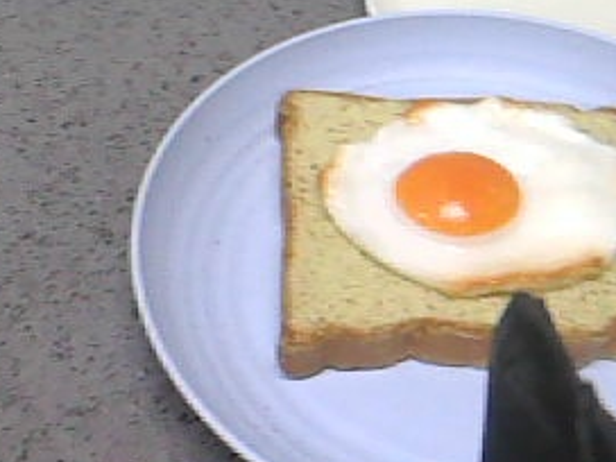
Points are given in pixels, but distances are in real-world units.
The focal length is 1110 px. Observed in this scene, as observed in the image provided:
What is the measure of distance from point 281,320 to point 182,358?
3.5 cm

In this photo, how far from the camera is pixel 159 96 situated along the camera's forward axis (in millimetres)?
448

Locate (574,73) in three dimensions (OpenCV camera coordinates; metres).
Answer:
(0.102, -0.060, 0.429)

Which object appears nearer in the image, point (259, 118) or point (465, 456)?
point (465, 456)

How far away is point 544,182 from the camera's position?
370mm

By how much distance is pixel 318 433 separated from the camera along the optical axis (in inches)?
13.30

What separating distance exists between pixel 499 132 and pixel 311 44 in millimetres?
83

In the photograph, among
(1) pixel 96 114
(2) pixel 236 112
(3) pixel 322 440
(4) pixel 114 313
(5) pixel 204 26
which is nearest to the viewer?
(3) pixel 322 440

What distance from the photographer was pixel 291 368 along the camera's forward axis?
346 millimetres

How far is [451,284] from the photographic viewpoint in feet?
1.145

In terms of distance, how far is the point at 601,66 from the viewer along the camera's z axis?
1.395 ft

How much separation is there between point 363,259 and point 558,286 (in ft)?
0.200

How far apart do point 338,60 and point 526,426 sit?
331 mm

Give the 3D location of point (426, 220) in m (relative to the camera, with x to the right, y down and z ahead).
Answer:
(0.038, -0.003, 0.359)

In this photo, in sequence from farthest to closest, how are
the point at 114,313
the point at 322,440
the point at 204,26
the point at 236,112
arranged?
1. the point at 204,26
2. the point at 236,112
3. the point at 114,313
4. the point at 322,440

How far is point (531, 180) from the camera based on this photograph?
1.213 feet

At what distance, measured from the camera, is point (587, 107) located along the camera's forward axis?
425 millimetres

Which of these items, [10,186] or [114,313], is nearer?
[114,313]

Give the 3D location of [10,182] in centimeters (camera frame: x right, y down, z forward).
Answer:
(-11.2, -1.8, 41.4)

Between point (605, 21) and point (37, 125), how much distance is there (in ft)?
0.804

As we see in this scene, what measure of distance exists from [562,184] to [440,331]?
0.067 metres

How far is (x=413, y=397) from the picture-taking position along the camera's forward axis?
0.350m

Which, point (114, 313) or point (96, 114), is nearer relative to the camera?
point (114, 313)
